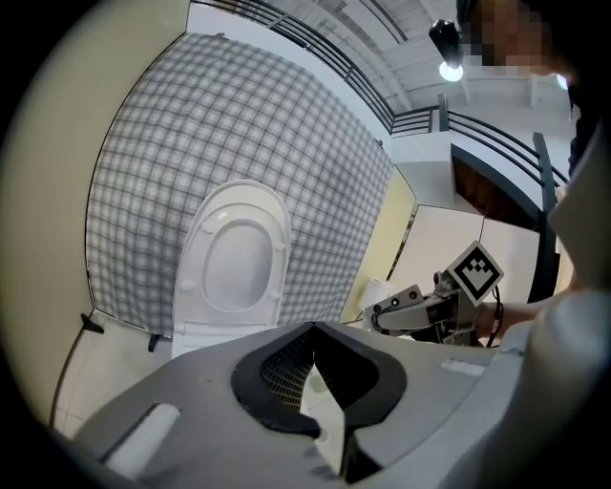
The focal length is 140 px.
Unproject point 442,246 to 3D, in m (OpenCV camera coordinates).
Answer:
(1.576, 0.007, 1.336)

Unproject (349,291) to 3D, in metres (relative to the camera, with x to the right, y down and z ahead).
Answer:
(0.396, 0.437, 1.317)

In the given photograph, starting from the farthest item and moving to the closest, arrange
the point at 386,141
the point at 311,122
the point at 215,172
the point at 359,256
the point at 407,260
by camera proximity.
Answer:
1. the point at 386,141
2. the point at 407,260
3. the point at 359,256
4. the point at 311,122
5. the point at 215,172

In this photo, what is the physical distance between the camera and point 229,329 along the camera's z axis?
0.436m

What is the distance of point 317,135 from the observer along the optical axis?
0.714 m

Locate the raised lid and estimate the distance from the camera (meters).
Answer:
[233, 263], 0.479 meters

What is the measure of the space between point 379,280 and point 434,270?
79.5 cm

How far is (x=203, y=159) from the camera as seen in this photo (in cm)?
49.4

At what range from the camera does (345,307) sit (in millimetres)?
1349

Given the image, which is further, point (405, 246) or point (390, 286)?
point (405, 246)

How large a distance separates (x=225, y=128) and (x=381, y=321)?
0.866 m

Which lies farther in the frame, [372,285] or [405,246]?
[405,246]

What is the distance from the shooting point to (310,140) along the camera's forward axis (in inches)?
27.75

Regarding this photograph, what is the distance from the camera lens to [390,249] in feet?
4.961

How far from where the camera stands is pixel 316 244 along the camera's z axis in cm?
93.4

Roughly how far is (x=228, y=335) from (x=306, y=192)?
77.0cm

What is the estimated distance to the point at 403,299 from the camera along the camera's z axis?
0.190 metres

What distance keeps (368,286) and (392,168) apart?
1.176 metres
